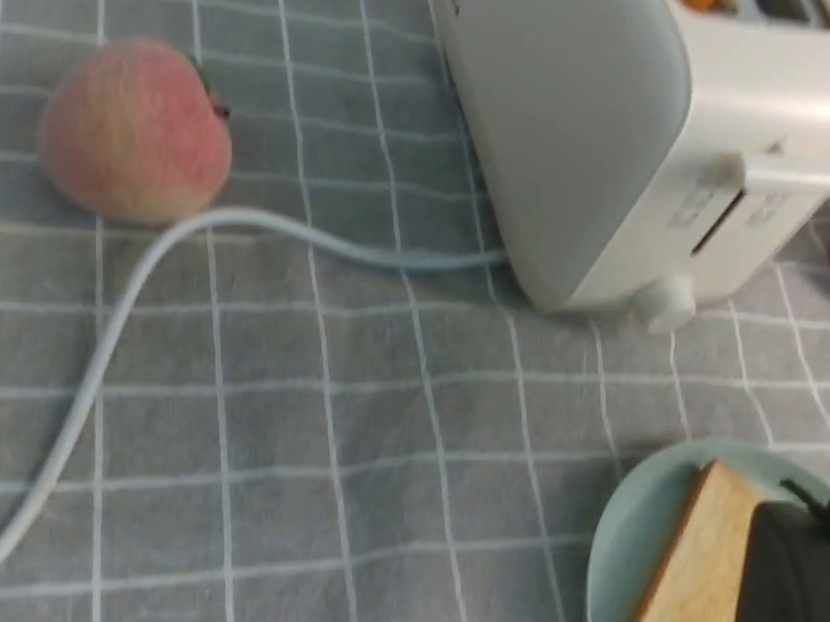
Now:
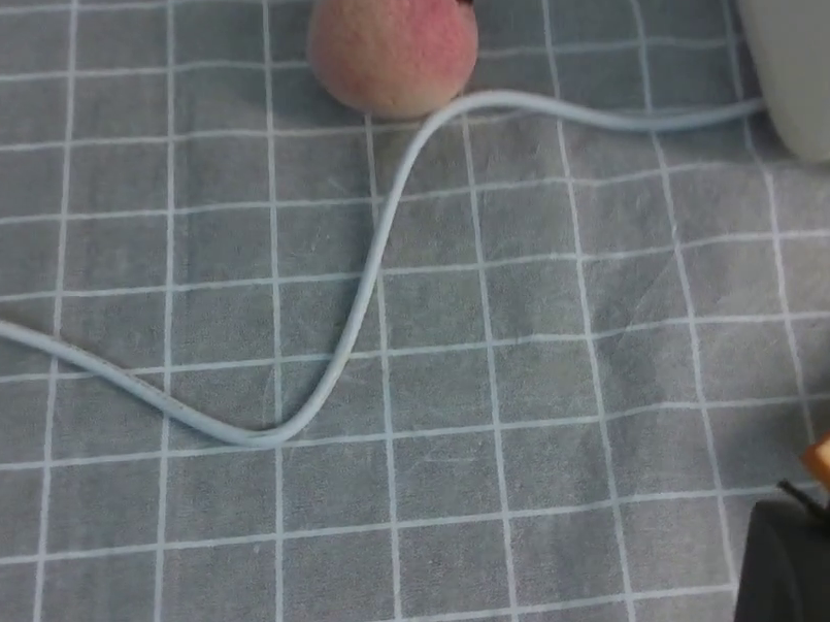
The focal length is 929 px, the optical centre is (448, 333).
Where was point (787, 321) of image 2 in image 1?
[529, 461]
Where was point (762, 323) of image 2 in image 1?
[507, 462]
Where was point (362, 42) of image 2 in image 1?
[105, 137]
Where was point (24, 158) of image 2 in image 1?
out of view
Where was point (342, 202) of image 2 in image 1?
[60, 309]
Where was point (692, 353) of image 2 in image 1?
[441, 490]
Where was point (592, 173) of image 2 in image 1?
[342, 302]
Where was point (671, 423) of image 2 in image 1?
[419, 566]
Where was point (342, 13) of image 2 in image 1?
[86, 103]
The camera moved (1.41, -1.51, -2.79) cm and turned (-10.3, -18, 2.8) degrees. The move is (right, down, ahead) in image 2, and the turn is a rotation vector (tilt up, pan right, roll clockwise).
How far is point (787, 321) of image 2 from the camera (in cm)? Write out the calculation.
In image 1: (529, 461)
Lens distortion: small
Corrected for the turn = (529, 461) rotated by (10.3, 18, -2.8) degrees = (843, 283)
Disparity in x = 843 - 787 = 56 px
Pixels from centre = 843 - 448 = 395 px
Depth = (focal length * move right - pixels from centre * move ahead) / disparity = (929 * 1.41 - 395 * (-2.79)) / 56 = (1309.89 - (-1102.05)) / 56 = 2411.94 / 56 = 43.1 cm
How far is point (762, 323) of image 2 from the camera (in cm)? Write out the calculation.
In image 1: (507, 462)
Lens distortion: small
Corrected for the turn = (507, 462) rotated by (10.3, 18, -2.8) degrees = (818, 285)
Disparity in x = 818 - 762 = 56 px
Pixels from centre = 818 - 448 = 370 px
Depth = (focal length * move right - pixels from centre * move ahead) / disparity = (929 * 1.41 - 370 * (-2.79)) / 56 = (1309.89 - (-1032.3)) / 56 = 2342.19 / 56 = 41.8 cm
